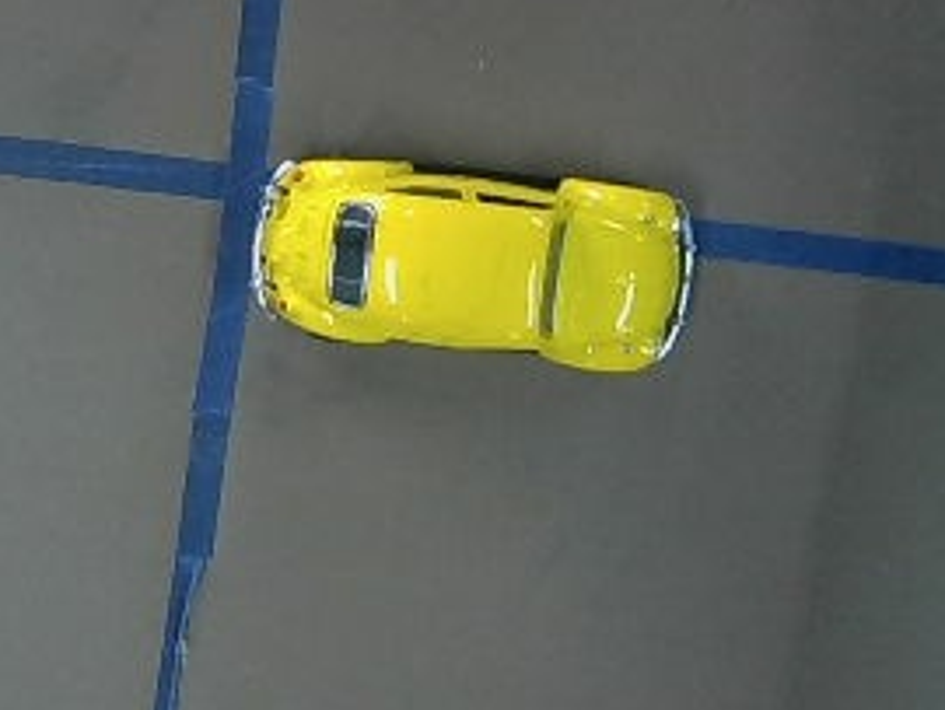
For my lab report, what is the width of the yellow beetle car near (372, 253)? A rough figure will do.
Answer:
Around 4 centimeters, I'd say.
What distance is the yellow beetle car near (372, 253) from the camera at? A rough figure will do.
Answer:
Close to 40 centimeters.
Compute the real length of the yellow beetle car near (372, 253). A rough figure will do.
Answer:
11 centimeters or so.
